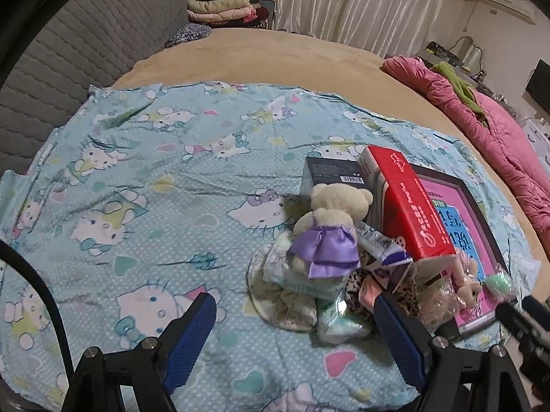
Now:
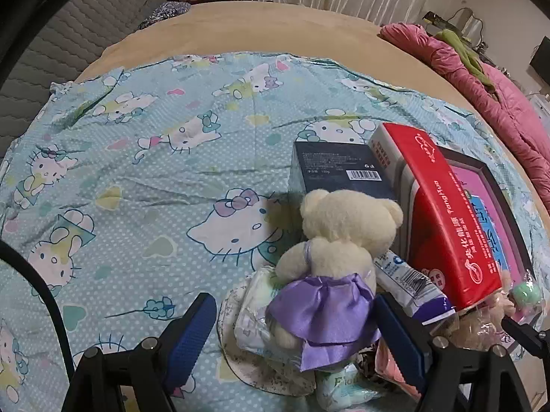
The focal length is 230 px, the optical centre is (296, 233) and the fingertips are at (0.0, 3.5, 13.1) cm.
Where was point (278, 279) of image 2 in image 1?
[294, 235]
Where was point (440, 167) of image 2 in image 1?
[407, 175]
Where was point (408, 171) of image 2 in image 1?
[381, 176]
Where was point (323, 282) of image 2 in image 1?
[323, 229]
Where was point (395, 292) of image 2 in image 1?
[371, 249]
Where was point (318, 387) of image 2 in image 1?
[319, 320]
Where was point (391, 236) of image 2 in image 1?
[364, 207]
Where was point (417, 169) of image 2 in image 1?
[388, 175]
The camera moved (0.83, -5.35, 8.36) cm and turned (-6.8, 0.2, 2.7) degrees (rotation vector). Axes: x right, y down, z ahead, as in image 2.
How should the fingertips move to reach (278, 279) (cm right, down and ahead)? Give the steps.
Match in image 1: (294, 235)
Lens distortion: small
Corrected for the turn = (294, 235) rotated by (6.8, -0.2, -2.7) degrees = (293, 208)
Shift in y = 208 - 279 = -71 px
Pixels from centre = 208 - 233 = -25 px
Depth = (focal length · move down - pixels from centre · move ahead) / shift = (230 · (-5.35) - (-25) · 8.36) / (-71) = (-1230.5 - (-209)) / (-71) = -1021.5 / (-71) = 14.4 cm
Right of the camera = (x - centre x) · depth / focal length = (278 - 296) · 14.4 / 230 = -1.1 cm
Down from the camera = (y - centre y) · depth / focal length = (279 - 233) · 14.4 / 230 = 2.9 cm
From the fingertips = (right, down, depth) - fingertips = (-1.1, 2.9, 14.4) - (0.0, 3.5, 13.1) = (-1.1, -0.6, 1.3) cm
Between the fingers? maybe
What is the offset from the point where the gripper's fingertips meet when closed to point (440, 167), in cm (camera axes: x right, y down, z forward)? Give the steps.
Match in image 1: (407, 175)
Lens distortion: too large to triangulate
Estimated depth ≈ 17.3 cm
Right of the camera ≈ 13.1 cm
Down from the camera ≈ -6.0 cm
From the fingertips = (right, down, depth) - fingertips = (13.1, -6.0, 17.3) - (0.0, 3.5, 13.1) = (13.1, -9.5, 4.2) cm
Between the fingers? no
